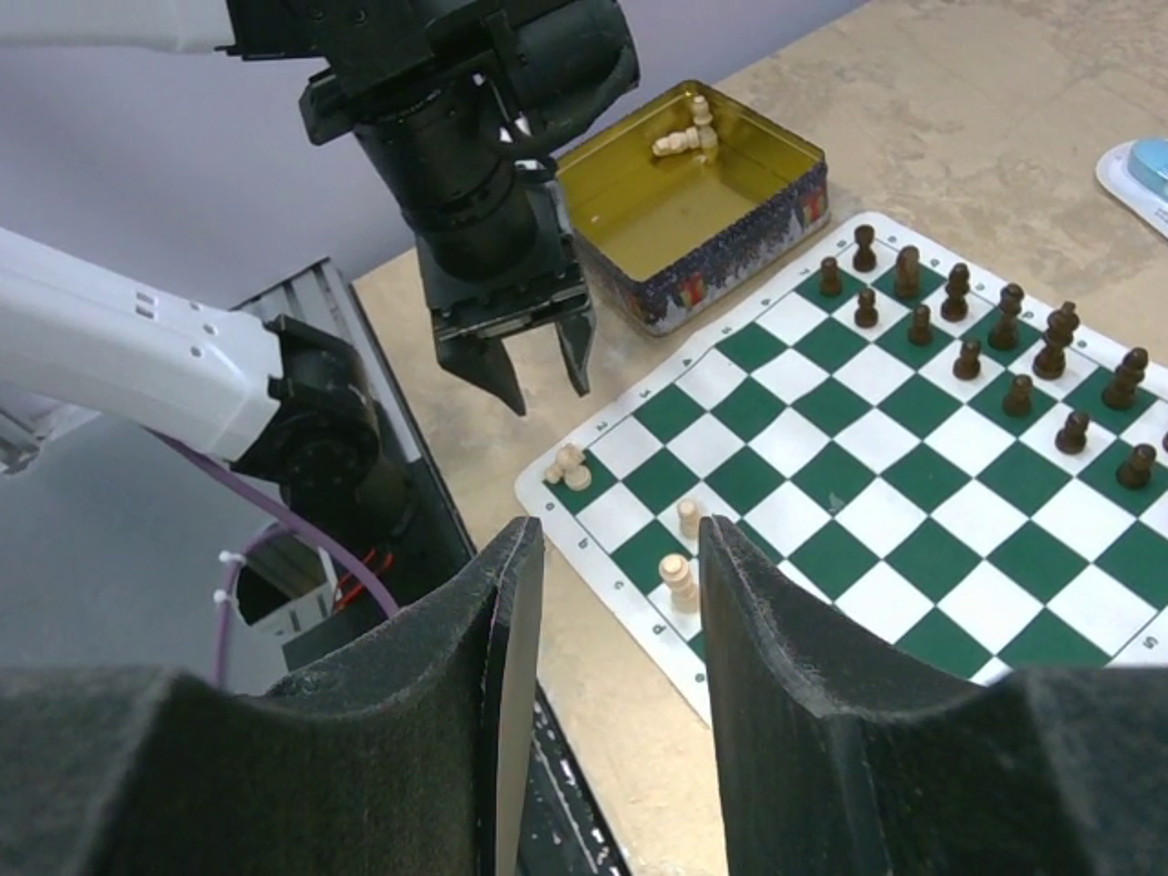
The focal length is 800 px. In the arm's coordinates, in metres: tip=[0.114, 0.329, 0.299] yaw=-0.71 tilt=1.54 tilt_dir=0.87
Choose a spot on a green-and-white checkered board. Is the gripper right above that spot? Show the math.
Green-and-white checkered board: at (969, 537)
Going straight down, the gripper lands at: (773, 835)
Gap right in the picture ≈ 0.121 m
Gap up in the picture ≈ 0.143 m
Picture right, in the arm's axes = (cos(yaw), sin(yaw)) = (cos(-0.71), sin(-0.71)) = (0.758, -0.652)
Picture up, in the arm's axes = (-sin(yaw), cos(yaw)) = (0.652, 0.758)
Move = gap right · picture right + gap up · picture up = 0.121 · (0.758, -0.652) + 0.143 · (0.652, 0.758) = (0.185, 0.030) m
New position = tip + move = (0.114, 0.329) + (0.185, 0.030) = (0.299, 0.359) m
Distance to move = √(0.185² + 0.030²) = 0.187 m
Lined up (within 0.02 m)? 0.187 ≥ 0.02, so no
